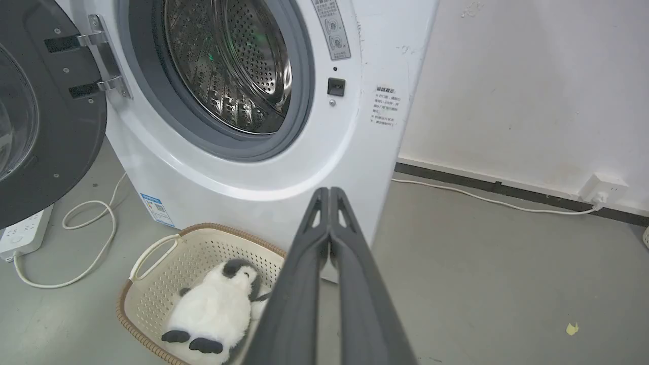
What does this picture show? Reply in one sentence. A gripper points toward a white front-loading washing machine with its door open, with a plush toy lying in a basket on the floor in front of it.
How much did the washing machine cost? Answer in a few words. Can't tell from the photo.
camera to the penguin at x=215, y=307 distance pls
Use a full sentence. The z-distance from the camera to the penguin at x=215, y=307 is 46.2 centimetres.
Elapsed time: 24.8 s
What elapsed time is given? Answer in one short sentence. The elapsed time is 24.8 s.
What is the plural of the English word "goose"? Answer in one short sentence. The plural of "goose" is "geese".
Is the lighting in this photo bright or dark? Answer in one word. Bright
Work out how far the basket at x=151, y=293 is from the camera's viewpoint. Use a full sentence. The distance from the camera to the basket at x=151, y=293 is 50.5 centimetres.
